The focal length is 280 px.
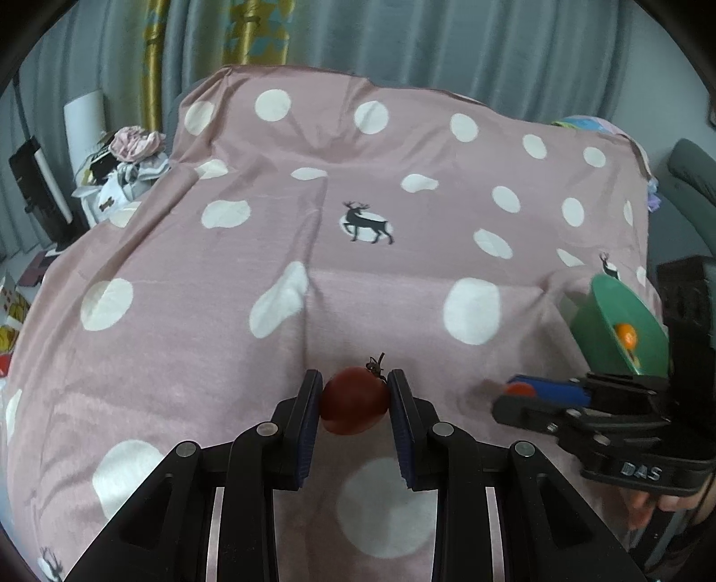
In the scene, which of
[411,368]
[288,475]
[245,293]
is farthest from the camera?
[245,293]

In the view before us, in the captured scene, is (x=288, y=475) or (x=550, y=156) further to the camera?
(x=550, y=156)

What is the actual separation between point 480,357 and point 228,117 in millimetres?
560

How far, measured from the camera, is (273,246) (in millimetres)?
290

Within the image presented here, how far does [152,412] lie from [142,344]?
0.213 ft

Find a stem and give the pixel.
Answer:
(374, 367)

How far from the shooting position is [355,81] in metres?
0.394

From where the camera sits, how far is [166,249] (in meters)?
0.258

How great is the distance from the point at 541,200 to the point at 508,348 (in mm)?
464

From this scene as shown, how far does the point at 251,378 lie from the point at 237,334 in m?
0.051

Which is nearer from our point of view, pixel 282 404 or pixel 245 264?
pixel 282 404

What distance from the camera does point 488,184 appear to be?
1.602 ft

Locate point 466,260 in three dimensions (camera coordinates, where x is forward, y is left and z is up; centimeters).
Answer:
(33.2, -14.2, 5.9)

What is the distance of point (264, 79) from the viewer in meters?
0.374

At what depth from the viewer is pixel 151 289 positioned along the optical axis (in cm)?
22.0

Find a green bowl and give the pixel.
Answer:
(599,326)

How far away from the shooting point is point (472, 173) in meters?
0.486

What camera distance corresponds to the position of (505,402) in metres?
0.128

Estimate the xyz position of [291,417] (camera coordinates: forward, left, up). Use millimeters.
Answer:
(86, 22, -37)

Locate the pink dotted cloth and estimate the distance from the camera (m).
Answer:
(313, 269), 0.235 m
